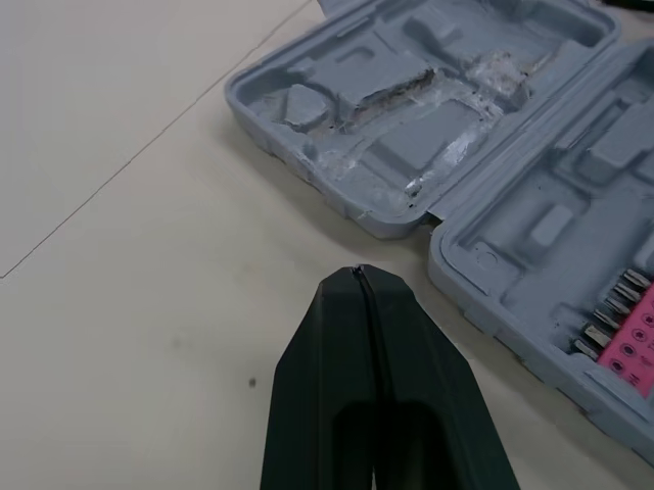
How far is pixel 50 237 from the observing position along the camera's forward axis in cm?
18.8

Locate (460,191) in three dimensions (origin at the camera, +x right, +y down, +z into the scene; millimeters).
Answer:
(58, -24, 173)

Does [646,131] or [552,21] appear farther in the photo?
[552,21]

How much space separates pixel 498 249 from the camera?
164 mm

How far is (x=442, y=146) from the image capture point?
0.20m

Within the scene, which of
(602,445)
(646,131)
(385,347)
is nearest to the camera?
(385,347)

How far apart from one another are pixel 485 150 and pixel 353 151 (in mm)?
63

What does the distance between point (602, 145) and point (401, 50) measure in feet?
0.40

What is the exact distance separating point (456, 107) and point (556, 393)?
150mm

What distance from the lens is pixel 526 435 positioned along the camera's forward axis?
0.13 m

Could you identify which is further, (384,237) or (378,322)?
(384,237)

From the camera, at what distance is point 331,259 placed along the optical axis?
0.17m

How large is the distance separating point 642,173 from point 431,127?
9.9 centimetres

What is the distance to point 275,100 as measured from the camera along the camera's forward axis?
217mm

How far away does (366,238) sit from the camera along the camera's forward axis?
0.18 meters

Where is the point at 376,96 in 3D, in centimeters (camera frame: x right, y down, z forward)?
(2.7, -8.0, 21.2)

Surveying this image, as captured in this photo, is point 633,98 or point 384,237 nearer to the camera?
point 384,237

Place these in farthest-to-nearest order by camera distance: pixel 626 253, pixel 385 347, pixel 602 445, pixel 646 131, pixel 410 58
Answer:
pixel 410 58
pixel 646 131
pixel 626 253
pixel 602 445
pixel 385 347

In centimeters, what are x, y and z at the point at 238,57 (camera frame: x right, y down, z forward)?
(-5.6, -12.2, 25.5)

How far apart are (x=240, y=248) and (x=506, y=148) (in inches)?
5.19

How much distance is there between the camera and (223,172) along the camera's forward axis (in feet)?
0.67

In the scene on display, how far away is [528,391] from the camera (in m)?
0.14

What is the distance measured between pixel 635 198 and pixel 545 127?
0.05m
